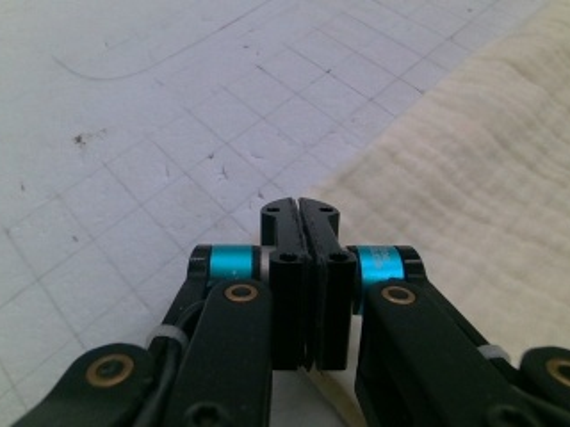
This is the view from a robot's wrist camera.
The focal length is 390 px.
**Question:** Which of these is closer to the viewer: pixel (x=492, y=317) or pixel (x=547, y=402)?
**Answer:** Pixel (x=547, y=402).

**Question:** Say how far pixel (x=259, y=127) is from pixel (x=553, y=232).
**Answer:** About 4.3 in.

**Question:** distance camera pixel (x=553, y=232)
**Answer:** About 5.4 in.

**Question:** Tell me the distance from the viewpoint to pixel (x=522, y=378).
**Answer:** About 2.3 in.

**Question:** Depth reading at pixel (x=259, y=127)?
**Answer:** About 6.0 in.

